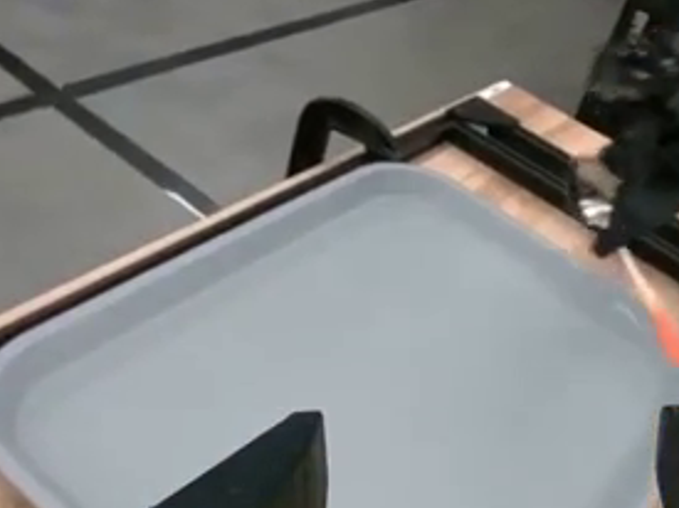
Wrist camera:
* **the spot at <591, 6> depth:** 3.9m
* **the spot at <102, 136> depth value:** 2.2m
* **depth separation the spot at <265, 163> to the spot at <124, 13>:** 0.5m
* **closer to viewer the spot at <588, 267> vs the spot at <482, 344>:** the spot at <482, 344>
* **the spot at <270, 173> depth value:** 2.2m
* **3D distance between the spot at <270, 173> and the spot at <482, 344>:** 1.7m
